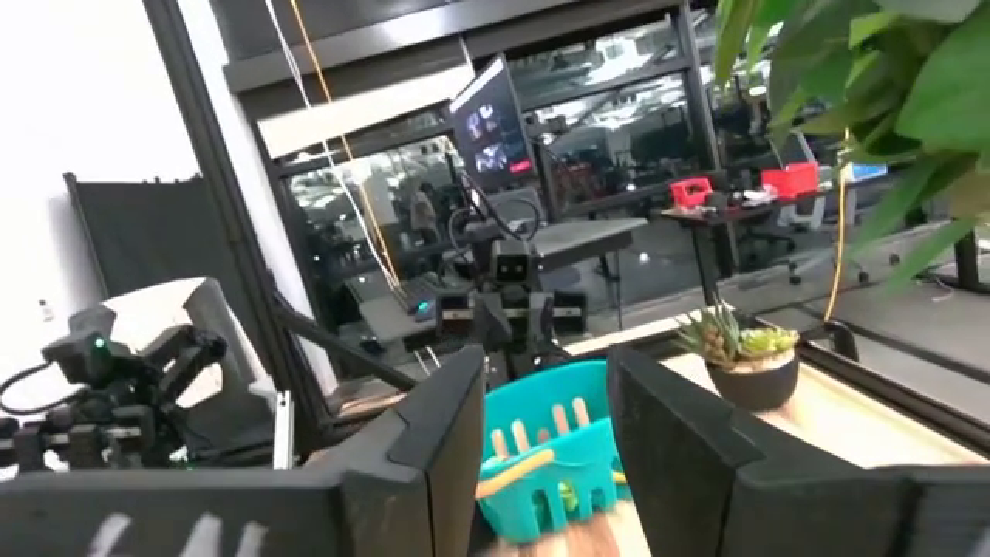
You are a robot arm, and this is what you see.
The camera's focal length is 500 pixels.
The fingertips would come level with the teal basket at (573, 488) after a forward move of 0.26 meters.
In the wrist camera view, aligning the jaws with the teal basket takes a move of 0.05 meters right and 0.28 meters down.
